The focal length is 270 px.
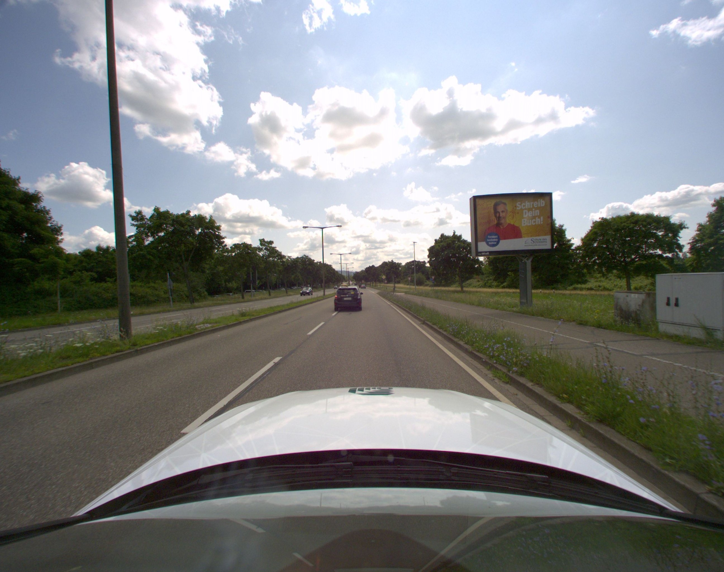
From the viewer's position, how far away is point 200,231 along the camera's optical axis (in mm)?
30167

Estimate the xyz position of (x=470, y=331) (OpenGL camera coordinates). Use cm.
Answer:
(257, -115, -670)

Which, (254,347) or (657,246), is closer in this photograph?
(254,347)

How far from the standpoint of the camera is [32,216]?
62.6ft

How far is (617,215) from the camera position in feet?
116

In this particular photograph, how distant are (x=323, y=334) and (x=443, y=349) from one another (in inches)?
157

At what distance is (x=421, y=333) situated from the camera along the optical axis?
343 inches

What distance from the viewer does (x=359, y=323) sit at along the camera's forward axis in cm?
1138

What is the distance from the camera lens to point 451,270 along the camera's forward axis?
52527 mm

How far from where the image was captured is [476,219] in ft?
41.5

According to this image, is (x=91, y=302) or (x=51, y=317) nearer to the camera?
(x=51, y=317)

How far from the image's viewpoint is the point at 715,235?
99.9ft

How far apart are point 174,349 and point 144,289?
32235mm

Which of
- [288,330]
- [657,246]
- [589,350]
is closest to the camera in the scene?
[589,350]

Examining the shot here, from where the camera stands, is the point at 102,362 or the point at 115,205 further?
the point at 115,205

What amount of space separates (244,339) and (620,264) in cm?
4373

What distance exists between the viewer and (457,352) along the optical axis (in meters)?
6.21

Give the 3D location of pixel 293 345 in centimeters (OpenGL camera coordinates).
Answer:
(-196, -159, -722)

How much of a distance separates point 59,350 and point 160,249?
1200 inches

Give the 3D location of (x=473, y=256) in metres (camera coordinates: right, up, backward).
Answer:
(5.10, 1.32, -13.03)

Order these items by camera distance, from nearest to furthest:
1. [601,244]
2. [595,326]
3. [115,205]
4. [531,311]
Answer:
[115,205] → [595,326] → [531,311] → [601,244]

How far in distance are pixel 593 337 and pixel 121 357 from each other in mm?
10606

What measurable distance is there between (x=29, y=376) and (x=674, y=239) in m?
49.5
